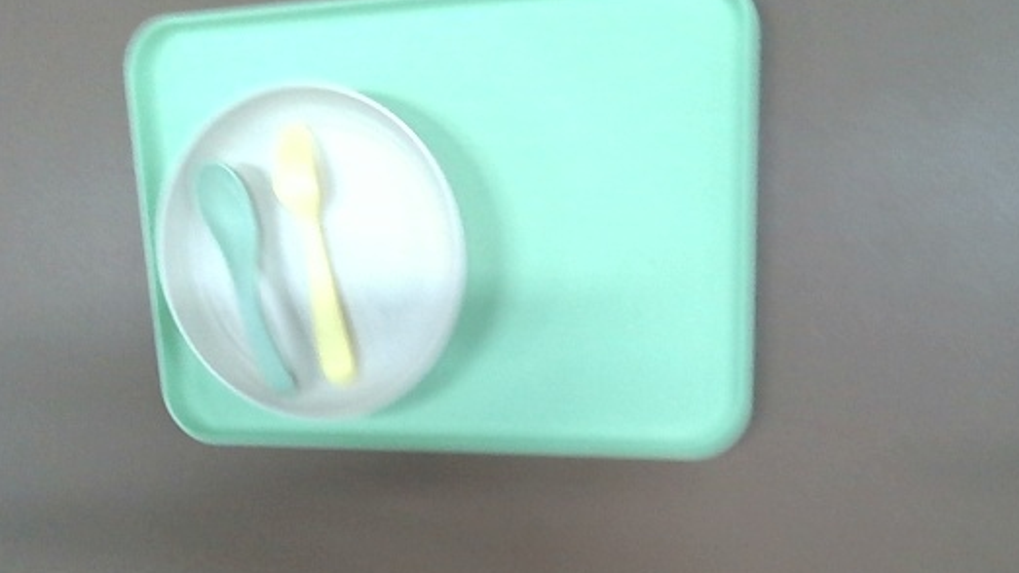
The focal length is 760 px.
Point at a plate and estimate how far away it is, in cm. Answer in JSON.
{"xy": [392, 225], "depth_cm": 44.4}
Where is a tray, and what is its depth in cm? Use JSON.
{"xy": [581, 108], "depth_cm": 41.5}
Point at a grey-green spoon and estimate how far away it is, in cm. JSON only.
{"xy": [223, 197], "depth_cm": 43.9}
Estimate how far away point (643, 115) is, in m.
0.409
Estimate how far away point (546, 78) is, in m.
0.416
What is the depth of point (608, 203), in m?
0.421
